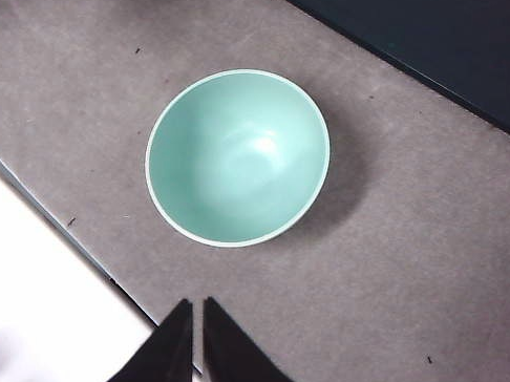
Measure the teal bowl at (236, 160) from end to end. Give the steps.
Physical span ≈ 12.3 cm
Opposite edges: (146, 157), (328, 157)
Span in pixels = 328 − 146 = 182 px
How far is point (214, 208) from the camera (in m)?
0.351
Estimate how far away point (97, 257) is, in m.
0.373
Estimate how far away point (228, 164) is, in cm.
36.2
